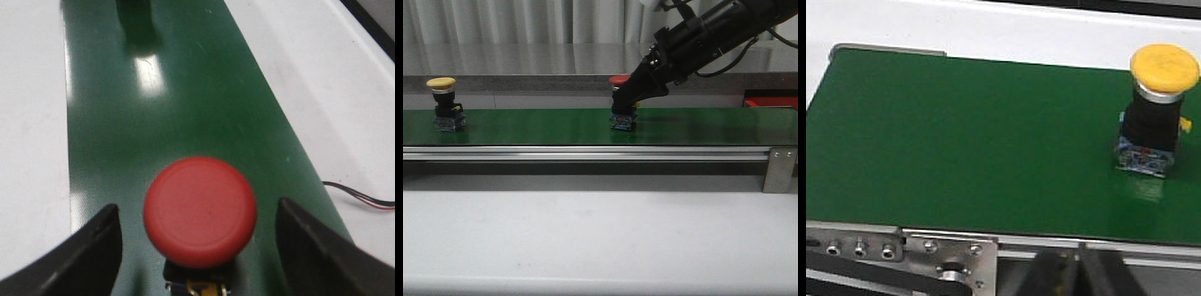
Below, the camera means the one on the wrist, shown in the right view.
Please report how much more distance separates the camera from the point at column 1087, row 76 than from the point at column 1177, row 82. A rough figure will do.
Approx. 0.11 m
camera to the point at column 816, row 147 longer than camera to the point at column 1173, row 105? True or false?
True
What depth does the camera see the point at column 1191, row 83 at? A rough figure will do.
Approx. 0.32 m
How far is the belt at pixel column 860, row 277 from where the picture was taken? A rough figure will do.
Approx. 0.34 m
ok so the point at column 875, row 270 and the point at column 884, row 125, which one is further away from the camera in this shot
The point at column 884, row 125
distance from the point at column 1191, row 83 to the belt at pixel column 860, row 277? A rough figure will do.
Approx. 0.20 m
